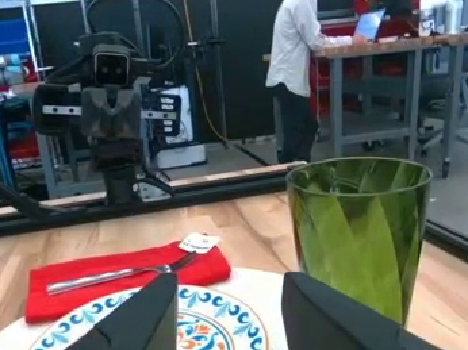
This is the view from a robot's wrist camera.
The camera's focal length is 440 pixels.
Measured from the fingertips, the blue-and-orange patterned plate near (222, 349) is 27.1 cm away.
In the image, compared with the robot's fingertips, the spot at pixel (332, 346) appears lower.
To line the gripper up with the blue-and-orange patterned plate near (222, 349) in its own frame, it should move 1.8 cm to the right and 17.7 cm down.
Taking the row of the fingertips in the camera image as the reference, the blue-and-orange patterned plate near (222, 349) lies below it.
